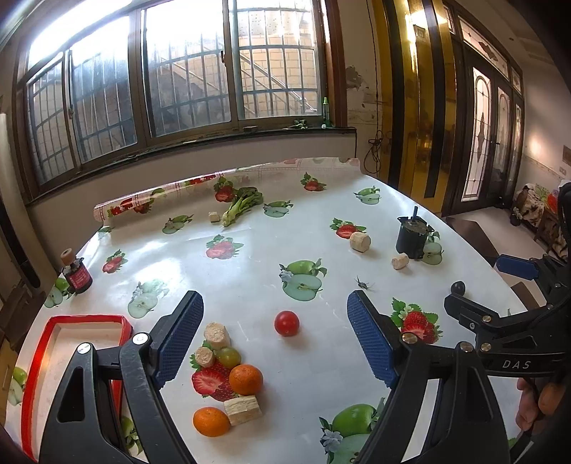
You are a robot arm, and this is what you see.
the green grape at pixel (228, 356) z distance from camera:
22 centimetres
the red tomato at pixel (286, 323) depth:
25 centimetres
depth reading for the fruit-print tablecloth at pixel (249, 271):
37 centimetres
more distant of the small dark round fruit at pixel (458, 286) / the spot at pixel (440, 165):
the spot at pixel (440, 165)
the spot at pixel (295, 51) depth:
115 centimetres
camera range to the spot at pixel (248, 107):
131 centimetres
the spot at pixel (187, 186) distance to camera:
55 centimetres
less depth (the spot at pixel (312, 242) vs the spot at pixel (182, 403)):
the spot at pixel (182, 403)
